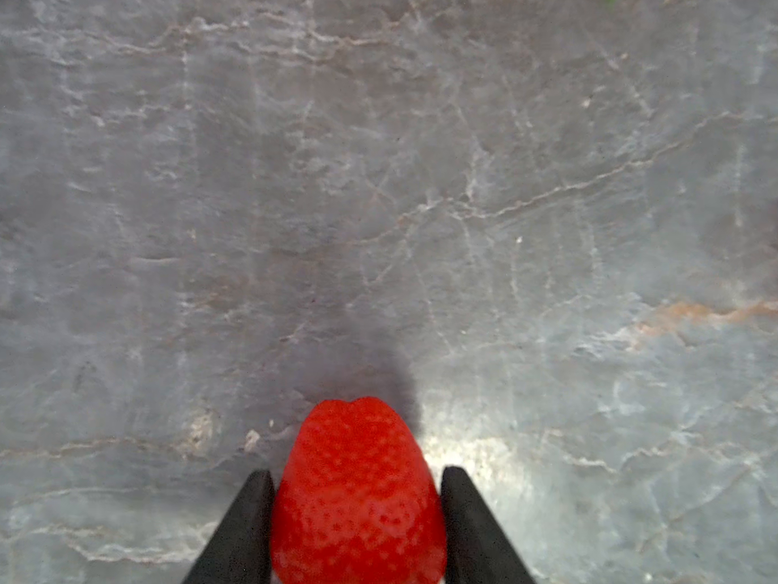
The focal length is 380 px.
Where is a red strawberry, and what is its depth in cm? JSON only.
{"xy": [358, 540], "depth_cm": 7.4}
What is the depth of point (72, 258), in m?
0.101
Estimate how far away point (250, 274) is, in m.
0.105
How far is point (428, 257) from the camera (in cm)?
10.8
